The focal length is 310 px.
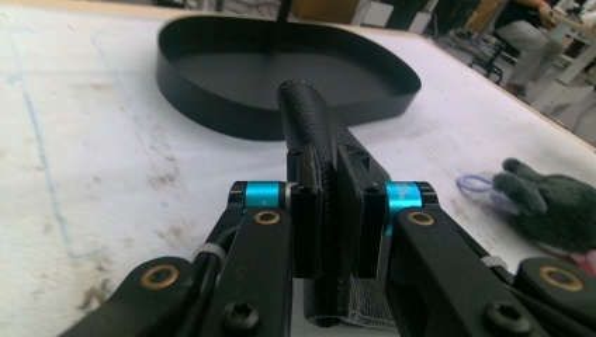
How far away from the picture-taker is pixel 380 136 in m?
0.297

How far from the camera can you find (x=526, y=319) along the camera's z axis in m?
0.046

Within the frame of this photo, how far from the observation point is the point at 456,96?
18.01 inches

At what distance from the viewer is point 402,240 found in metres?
0.072

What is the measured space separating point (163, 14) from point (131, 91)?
15.9cm

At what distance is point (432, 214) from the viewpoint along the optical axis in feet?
0.250

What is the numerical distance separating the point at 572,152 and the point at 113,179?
0.581 m

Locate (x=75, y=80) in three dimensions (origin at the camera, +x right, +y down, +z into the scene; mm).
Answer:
(-160, -63, 217)

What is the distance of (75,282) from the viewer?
0.130 m

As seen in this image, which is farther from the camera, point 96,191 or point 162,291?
point 96,191

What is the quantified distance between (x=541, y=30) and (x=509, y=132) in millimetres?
2905

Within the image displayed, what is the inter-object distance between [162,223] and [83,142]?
0.075 meters

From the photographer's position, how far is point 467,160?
32.1 cm

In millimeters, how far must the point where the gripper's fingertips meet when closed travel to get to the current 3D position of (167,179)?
112

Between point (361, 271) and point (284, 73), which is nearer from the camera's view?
point (361, 271)

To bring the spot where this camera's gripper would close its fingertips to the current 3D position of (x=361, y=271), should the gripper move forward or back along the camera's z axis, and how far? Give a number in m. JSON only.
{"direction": "back", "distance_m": 0.027}

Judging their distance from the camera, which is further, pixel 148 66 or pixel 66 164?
pixel 148 66

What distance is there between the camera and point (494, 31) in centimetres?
276.9

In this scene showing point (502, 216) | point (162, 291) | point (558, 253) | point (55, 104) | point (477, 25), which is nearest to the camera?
point (162, 291)

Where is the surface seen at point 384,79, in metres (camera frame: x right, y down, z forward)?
(0.112, -0.117, 0.397)

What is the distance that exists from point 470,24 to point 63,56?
454.9 cm

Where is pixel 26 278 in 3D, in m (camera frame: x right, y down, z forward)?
(-0.113, 0.046, 0.125)

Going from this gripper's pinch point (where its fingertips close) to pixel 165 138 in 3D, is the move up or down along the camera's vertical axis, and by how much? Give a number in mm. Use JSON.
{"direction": "up", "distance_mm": 28}

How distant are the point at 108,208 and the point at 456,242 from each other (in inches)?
6.37

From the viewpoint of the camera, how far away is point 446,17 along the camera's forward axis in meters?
3.699

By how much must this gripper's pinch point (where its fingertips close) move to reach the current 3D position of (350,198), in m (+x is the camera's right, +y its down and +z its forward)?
(0.006, 0.001, -0.023)

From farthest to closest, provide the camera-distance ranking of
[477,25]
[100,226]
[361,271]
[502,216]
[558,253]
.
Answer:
[477,25] > [502,216] > [558,253] > [100,226] > [361,271]
